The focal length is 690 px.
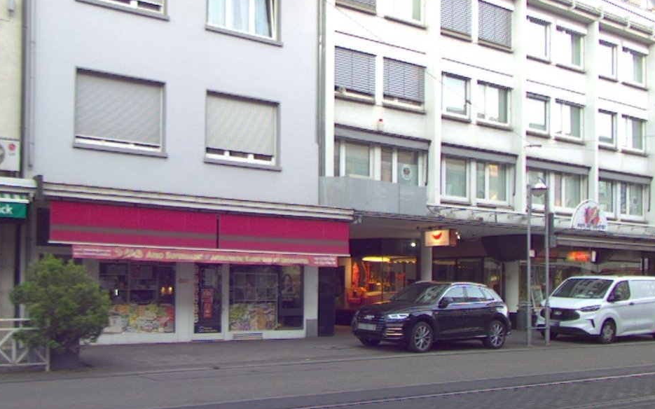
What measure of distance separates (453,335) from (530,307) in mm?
3523

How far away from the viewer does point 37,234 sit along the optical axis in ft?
49.5

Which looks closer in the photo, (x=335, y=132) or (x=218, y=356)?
(x=218, y=356)

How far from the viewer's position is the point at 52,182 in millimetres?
13790

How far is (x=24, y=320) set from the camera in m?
12.6

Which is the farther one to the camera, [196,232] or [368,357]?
[196,232]

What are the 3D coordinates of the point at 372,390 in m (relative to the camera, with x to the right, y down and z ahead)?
(0.57, 2.33, 9.05)

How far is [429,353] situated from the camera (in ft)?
51.2

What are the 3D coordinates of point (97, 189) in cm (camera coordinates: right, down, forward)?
(-499, -34, 1450)

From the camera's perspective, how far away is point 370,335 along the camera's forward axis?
59.5 ft

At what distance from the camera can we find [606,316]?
71.4 ft

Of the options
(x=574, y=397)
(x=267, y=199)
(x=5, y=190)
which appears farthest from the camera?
(x=267, y=199)

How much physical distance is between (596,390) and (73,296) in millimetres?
8274

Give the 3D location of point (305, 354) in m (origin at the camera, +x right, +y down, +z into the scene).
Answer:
(-0.47, 3.08, 14.74)

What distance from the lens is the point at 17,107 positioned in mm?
14985

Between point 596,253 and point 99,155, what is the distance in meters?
20.6

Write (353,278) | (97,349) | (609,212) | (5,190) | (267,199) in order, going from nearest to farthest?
(5,190) → (97,349) → (267,199) → (353,278) → (609,212)

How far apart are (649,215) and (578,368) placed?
22725 millimetres

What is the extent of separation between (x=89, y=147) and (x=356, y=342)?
8.02m

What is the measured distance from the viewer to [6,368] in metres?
10.9

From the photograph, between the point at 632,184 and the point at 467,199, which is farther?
the point at 632,184

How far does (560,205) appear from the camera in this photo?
95.3 feet

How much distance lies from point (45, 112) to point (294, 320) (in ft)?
29.2
